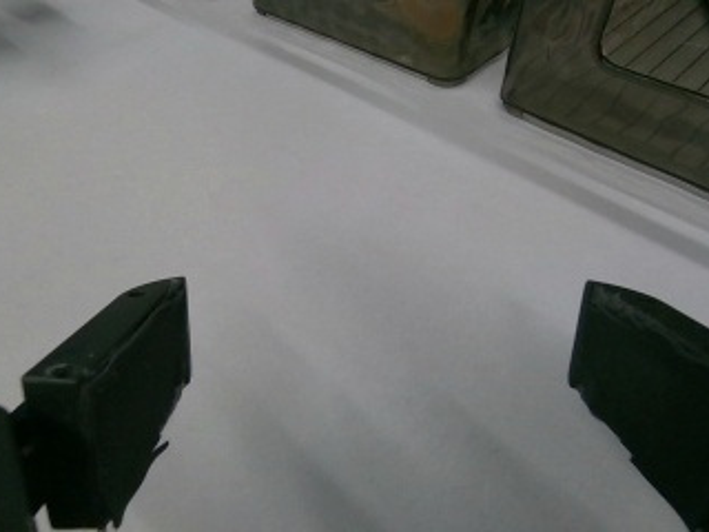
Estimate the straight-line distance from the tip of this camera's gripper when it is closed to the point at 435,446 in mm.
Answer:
42

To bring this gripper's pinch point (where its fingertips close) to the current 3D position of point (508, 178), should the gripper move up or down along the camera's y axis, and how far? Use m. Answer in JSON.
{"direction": "up", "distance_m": 0.039}

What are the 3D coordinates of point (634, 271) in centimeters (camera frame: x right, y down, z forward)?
(8.5, 0.2, 15.0)

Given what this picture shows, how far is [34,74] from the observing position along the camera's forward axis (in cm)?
25.8

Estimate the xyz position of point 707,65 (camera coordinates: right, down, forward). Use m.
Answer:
(0.156, -0.089, 0.219)

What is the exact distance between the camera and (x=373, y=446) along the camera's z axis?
120mm

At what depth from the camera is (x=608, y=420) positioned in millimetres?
85

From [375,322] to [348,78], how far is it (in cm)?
13.8

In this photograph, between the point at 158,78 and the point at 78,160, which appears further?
the point at 158,78

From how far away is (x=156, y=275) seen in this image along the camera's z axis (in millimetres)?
160

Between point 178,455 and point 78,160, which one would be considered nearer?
point 178,455

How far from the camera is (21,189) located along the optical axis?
19.4 centimetres

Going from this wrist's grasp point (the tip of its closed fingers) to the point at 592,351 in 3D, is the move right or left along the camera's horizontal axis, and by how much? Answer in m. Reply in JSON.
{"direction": "right", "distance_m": 0.040}

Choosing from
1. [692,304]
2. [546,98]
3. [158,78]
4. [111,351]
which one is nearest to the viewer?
[111,351]

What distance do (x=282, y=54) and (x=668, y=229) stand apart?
19.3cm

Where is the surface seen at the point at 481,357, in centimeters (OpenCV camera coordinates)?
(3.5, 2.5, 13.4)

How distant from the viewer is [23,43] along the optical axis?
28.6 centimetres

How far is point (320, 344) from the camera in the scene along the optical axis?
0.139m

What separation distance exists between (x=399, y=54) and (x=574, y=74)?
0.273ft

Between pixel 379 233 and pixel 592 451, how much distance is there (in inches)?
3.46

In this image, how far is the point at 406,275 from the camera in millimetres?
153

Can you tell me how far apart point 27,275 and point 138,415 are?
4.97 inches

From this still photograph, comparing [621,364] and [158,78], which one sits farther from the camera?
[158,78]

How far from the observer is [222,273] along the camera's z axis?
6.23 inches

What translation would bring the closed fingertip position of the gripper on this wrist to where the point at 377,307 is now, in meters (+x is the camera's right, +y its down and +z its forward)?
(0.003, 0.006, 0.034)

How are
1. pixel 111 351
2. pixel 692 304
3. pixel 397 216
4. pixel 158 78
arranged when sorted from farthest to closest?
pixel 158 78 → pixel 397 216 → pixel 692 304 → pixel 111 351
